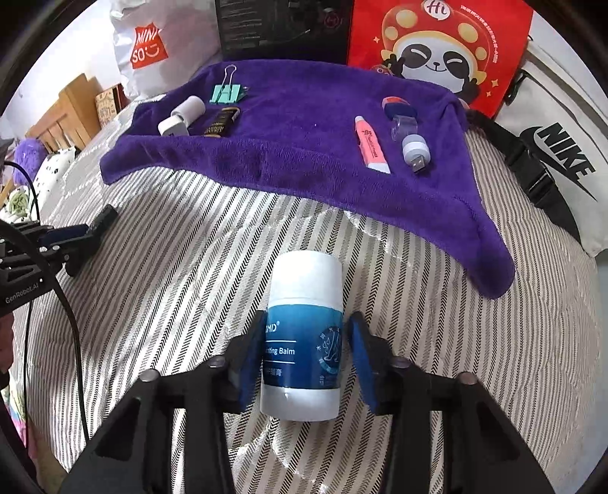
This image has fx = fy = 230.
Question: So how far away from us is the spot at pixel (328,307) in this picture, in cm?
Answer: Approximately 9.7 cm

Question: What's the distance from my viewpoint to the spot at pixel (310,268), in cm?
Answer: Approximately 10.3 cm

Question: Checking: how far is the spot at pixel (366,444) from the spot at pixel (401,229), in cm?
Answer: Approximately 13.6 cm

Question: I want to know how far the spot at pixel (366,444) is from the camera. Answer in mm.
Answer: Approximately 92 mm

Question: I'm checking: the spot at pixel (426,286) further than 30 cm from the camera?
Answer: No

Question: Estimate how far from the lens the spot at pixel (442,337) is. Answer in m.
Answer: Approximately 0.118 m

